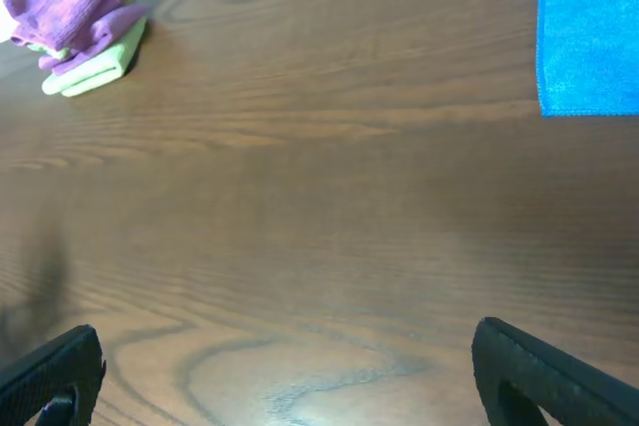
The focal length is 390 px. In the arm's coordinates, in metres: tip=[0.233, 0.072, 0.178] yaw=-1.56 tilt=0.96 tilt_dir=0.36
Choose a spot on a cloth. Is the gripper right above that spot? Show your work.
Cloth: at (598, 34)
Where the gripper would land: (407, 381)
Error right in the picture ≈ 0.162 m
Error up in the picture ≈ 0.221 m
Picture right, in the arm's axes = (cos(yaw), sin(yaw)) = (cos(-1.56), sin(-1.56)) = (0.011, -1.000)
Picture up, in the arm's axes = (-sin(yaw), cos(yaw)) = (1.000, 0.011)
Move = error right × picture right + error up × picture up = 0.162 × (0.011, -1.000) + 0.221 × (1.000, 0.011) = (0.223, -0.160) m
Target = tip + move = (0.233, 0.072) + (0.223, -0.160) = (0.456, -0.088) m
Distance to move = √(0.223² + (-0.160)²) = 0.274 m
Lined up (within 0.02 m)? 0.274 ≥ 0.02, so no
